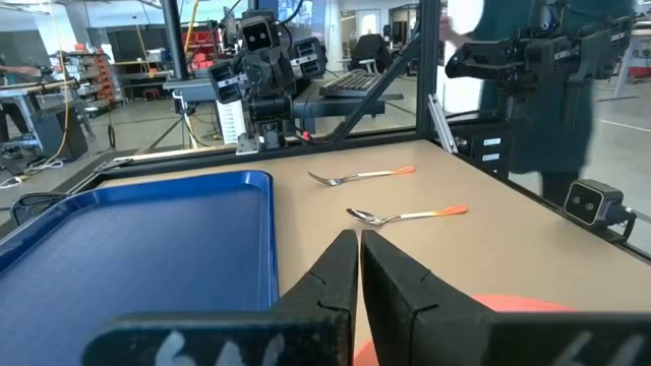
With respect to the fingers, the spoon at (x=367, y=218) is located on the right.
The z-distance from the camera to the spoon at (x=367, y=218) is 45.5 centimeters.
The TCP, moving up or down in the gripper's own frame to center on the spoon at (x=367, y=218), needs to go 14.0 centimeters down.
